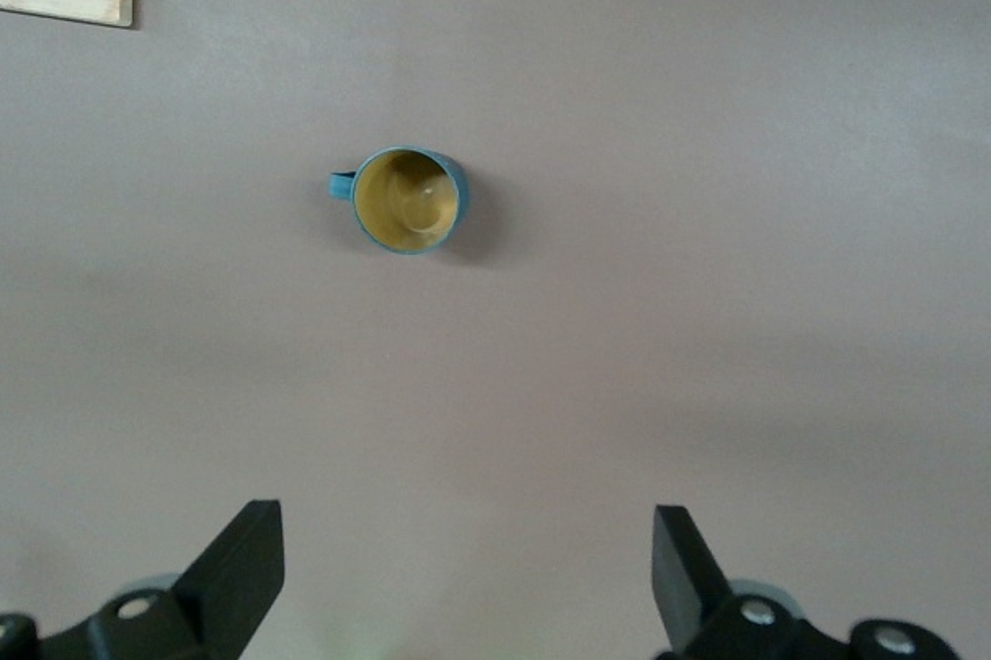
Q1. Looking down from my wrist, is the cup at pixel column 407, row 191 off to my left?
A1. Yes

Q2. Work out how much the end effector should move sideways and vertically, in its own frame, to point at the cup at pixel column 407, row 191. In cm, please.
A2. left by 8.2 and up by 9.9

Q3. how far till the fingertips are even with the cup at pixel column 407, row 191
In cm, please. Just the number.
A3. 42.0

